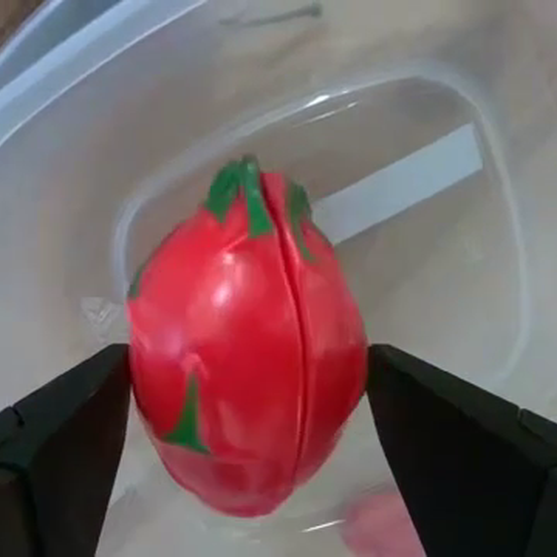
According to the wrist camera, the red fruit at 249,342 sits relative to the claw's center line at 16 millimetres up.
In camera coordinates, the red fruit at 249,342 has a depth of 87 millimetres.
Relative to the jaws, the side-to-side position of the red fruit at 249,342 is 4 millimetres left.
